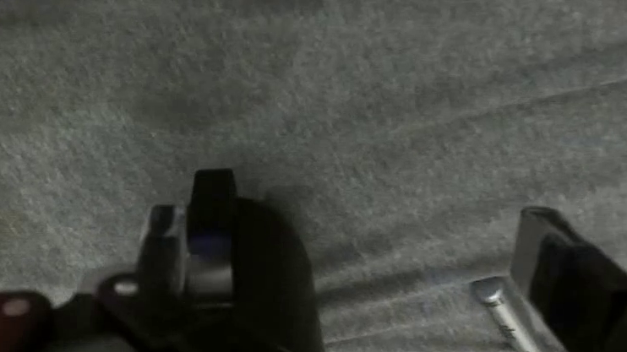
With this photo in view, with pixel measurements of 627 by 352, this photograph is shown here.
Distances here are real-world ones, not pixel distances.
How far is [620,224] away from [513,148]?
0.243ft

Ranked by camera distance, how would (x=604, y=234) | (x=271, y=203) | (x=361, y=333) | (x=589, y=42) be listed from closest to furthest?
1. (x=589, y=42)
2. (x=271, y=203)
3. (x=604, y=234)
4. (x=361, y=333)

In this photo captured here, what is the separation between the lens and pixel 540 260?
0.515 feet

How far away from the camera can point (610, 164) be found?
1.024 feet

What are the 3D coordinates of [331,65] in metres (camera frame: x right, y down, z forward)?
(0.008, -0.049, 0.277)

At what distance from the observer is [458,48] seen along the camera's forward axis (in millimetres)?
278

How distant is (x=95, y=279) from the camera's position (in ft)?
1.066

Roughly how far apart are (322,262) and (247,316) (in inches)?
4.14

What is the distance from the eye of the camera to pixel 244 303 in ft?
0.767

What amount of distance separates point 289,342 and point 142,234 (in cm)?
11.8

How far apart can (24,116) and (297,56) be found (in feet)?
0.427

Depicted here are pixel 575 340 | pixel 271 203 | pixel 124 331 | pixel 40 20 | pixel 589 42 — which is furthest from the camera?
pixel 271 203

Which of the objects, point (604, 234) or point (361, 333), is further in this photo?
point (361, 333)

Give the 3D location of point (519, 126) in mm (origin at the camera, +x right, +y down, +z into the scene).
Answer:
(94, -23, 299)

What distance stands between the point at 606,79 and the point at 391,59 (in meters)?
0.095

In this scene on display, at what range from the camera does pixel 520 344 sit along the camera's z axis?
1.155 ft

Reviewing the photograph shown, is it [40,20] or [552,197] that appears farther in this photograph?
[552,197]

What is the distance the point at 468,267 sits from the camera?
1.107ft

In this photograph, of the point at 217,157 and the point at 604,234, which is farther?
the point at 604,234

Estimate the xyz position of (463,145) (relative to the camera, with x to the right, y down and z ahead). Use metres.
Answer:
(0.069, -0.014, 0.302)

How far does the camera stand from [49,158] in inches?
11.38

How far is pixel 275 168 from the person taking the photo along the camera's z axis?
0.301 meters

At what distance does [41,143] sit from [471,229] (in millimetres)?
217
